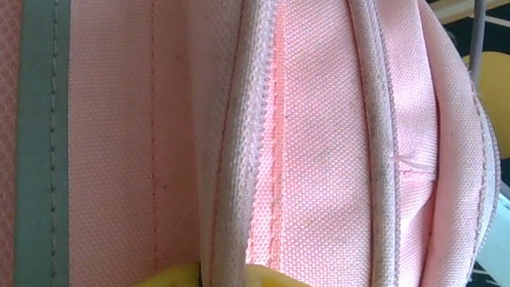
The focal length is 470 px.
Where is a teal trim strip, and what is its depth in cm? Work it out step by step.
Position in the image: (41, 220)
Edge pixels: (17, 95), (67, 96)
Size in the image = √((67 - 17)² + (96 - 95)²) = 50 px
True size ≈ 1.1 cm
Distance = focal length · true size / size in the image = 470 · 1.1 / 50 = 10.3 cm
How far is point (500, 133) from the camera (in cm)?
73.8
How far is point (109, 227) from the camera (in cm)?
10.3
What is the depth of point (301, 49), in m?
0.124
